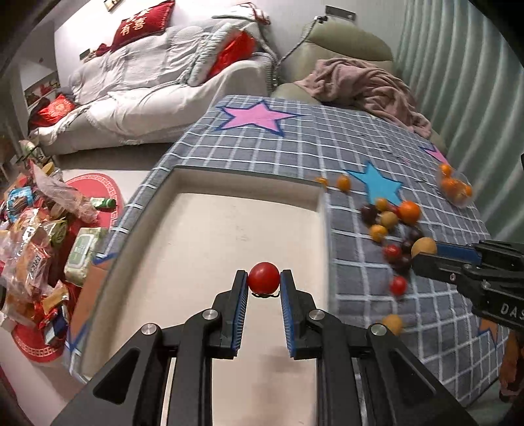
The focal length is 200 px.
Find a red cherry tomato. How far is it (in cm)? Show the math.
Position in the image: (263, 281)
Endpoints: (263, 261), (263, 298)
Size in the image = 298 - 261 = 37 px
True size ≈ 2.3 cm
Distance from the camera = focal length × true size / size in the image = 200 × 2.3 / 37 = 12.4 cm
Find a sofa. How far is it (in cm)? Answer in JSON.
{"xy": [147, 85], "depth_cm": 115.4}
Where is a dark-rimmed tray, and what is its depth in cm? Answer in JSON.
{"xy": [229, 229], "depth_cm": 23.4}
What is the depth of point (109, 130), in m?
0.99
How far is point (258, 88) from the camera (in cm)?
78.3
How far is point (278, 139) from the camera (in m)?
0.38
